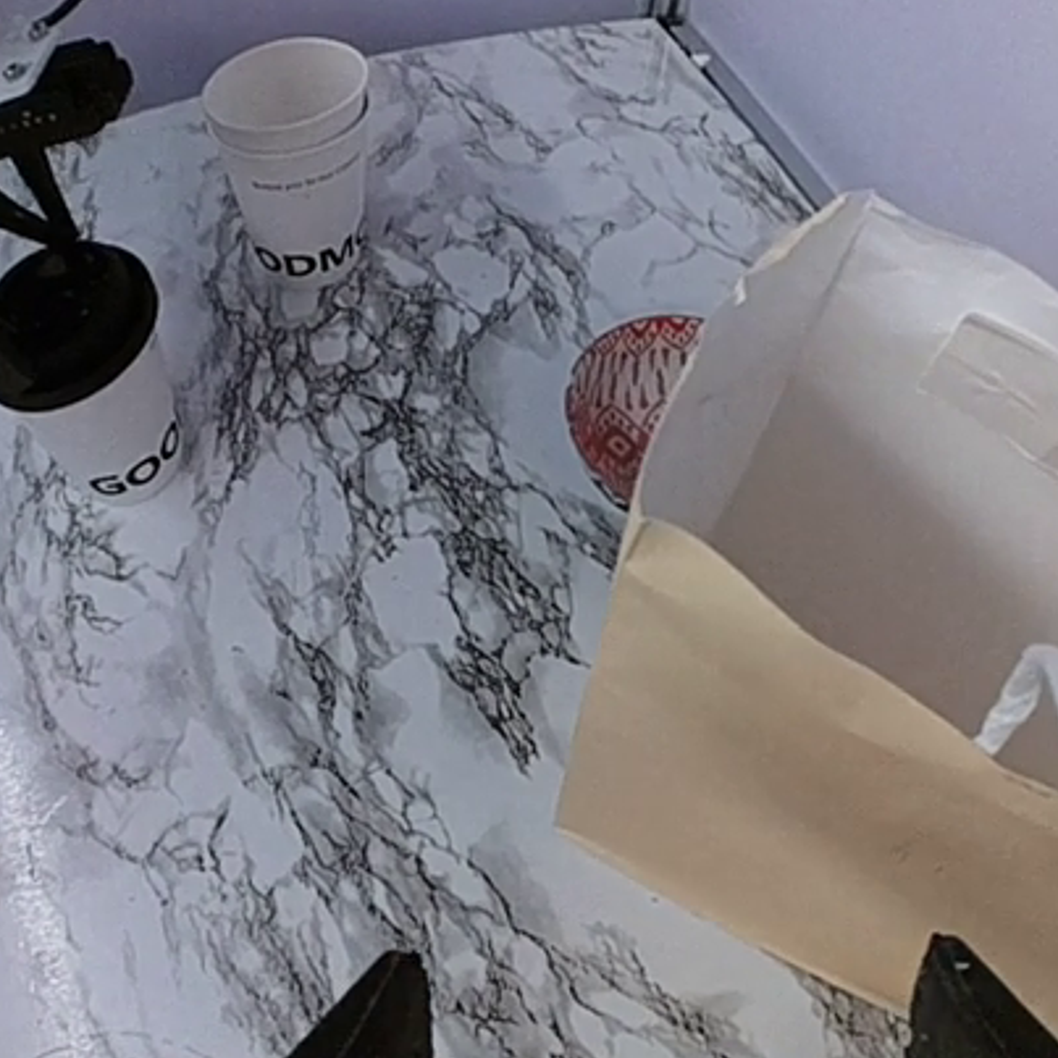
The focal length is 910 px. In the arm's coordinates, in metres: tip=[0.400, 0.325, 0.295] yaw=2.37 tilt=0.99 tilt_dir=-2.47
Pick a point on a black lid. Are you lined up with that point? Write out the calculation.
Black lid: at (74, 305)
Spot straight below the gripper: (538, 1009)
Gap right in the image ~ -0.217 m
Gap up in the image ~ 0.241 m
Image right, in the arm's axes = (cos(yaw), sin(yaw)) = (cos(2.37), sin(2.37)) = (-0.717, 0.697)
Image up, in the arm's axes = (-sin(yaw), cos(yaw)) = (-0.697, -0.717)
Move = gap right * image right + gap up * image up = -0.217 * (-0.717, 0.697) + 0.241 * (-0.697, -0.717) = (-0.012, -0.324) m
Target = tip + move = (0.400, 0.325) + (-0.012, -0.324) = (0.388, 0.001) m
Length of the move = sqrt((-0.012)**2 + (-0.324)**2) = 0.324 m
Lined up (within 0.02 m)? 0.324 >= 0.02, so no
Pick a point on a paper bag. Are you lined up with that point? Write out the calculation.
Paper bag: at (914, 471)
Spot straight below the gripper: (538, 1009)
Gap right in the image ~ 0.089 m
Gap up in the image ~ 0.140 m
Image right, in the arm's axes = (cos(yaw), sin(yaw)) = (cos(2.37), sin(2.37)) = (-0.717, 0.697)
Image up, in the arm's axes = (-sin(yaw), cos(yaw)) = (-0.697, -0.717)
Move = gap right * image right + gap up * image up = 0.089 * (-0.717, 0.697) + 0.140 * (-0.697, -0.717) = (-0.161, -0.038) m
Target = tip + move = (0.400, 0.325) + (-0.161, -0.038) = (0.239, 0.287) m
Length of the move = sqrt((-0.161)**2 + (-0.038)**2) = 0.165 m
Lined up (within 0.02 m)? 0.165 >= 0.02, so no
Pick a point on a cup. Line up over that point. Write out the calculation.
Cup: at (274, 164)
Spot straight below the gripper: (538, 1009)
Gap right in the image ~ -0.161 m
Gap up in the image ~ 0.356 m
Image right, in the arm's axes = (cos(yaw), sin(yaw)) = (cos(2.37), sin(2.37)) = (-0.717, 0.697)
Image up, in the arm's axes = (-sin(yaw), cos(yaw)) = (-0.697, -0.717)
Move = gap right * image right + gap up * image up = -0.161 * (-0.717, 0.697) + 0.356 * (-0.697, -0.717) = (-0.133, -0.367) m
Target = tip + move = (0.400, 0.325) + (-0.133, -0.367) = (0.267, -0.042) m
Length of the move = sqrt((-0.133)**2 + (-0.367)**2) = 0.390 m
Lined up before the move (within 0.02 m)? 0.390 >= 0.02, so no
